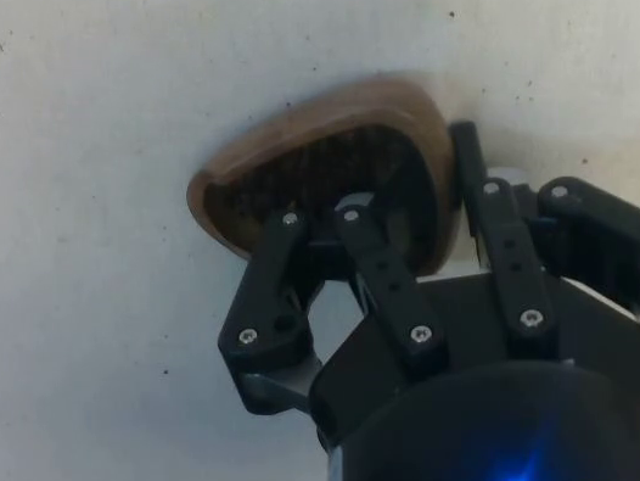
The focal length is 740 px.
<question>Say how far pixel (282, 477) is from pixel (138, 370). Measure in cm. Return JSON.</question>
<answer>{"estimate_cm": 9.6}</answer>
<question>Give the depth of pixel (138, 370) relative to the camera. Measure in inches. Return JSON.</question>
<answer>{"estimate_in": 13.8}</answer>
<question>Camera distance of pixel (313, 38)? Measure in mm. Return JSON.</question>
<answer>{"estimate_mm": 241}</answer>
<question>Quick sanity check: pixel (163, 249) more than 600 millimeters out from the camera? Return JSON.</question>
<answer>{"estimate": false}</answer>
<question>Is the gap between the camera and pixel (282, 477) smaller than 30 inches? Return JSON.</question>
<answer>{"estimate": true}</answer>
